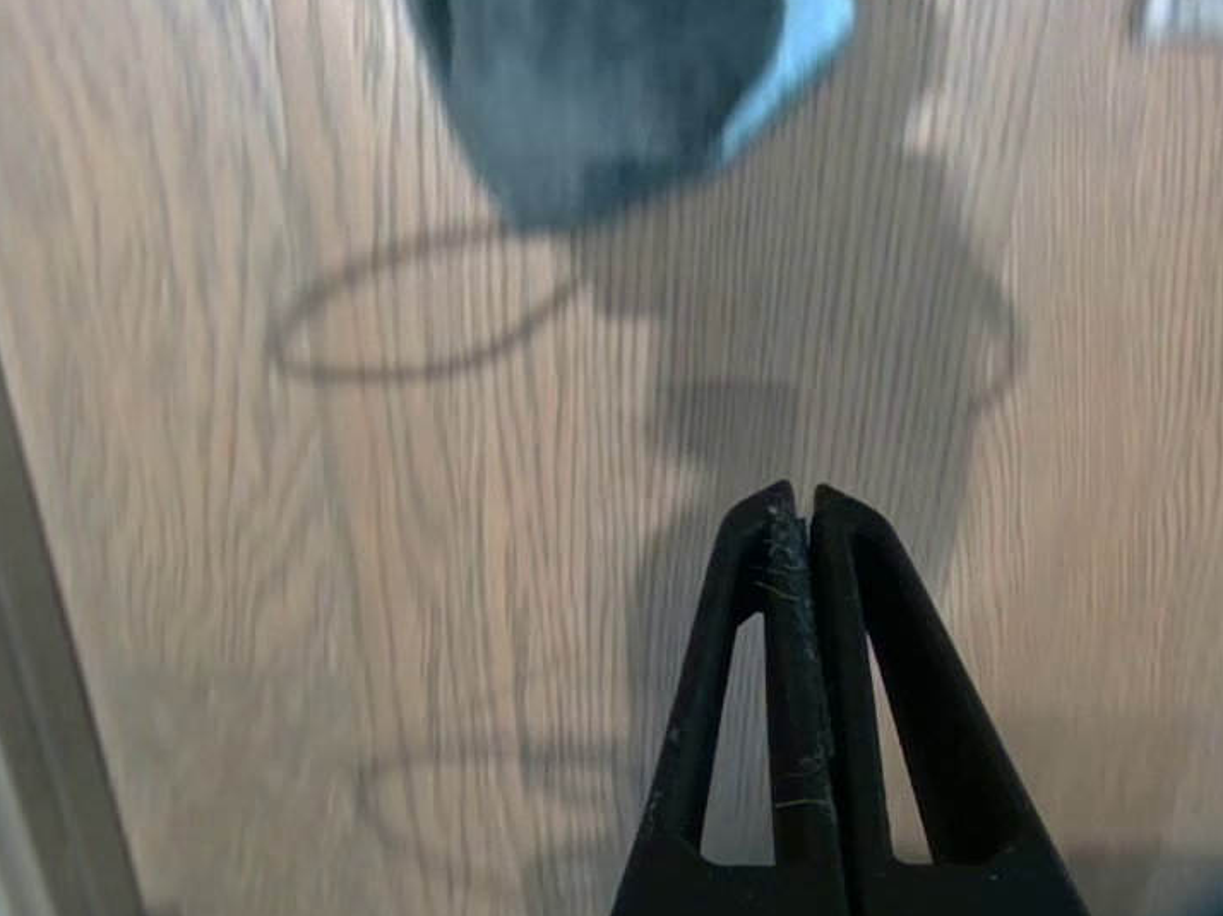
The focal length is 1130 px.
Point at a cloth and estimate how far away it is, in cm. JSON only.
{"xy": [607, 69], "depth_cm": 34.5}
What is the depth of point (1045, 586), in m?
0.48
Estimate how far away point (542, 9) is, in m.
0.33
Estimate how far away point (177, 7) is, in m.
0.36
